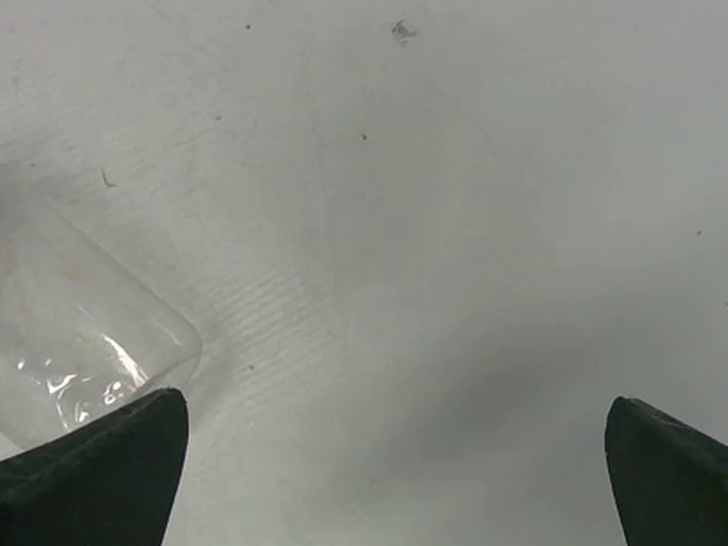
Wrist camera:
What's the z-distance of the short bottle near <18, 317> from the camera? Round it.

Its depth is about 30 centimeters.

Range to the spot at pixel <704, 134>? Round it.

Estimated at 31 centimeters.

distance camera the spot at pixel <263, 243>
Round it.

Around 30 centimeters.

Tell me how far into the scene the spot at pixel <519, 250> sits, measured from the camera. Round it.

About 30 centimeters.

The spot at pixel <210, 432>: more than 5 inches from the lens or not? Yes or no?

yes

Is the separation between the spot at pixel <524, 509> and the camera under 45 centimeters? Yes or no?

yes

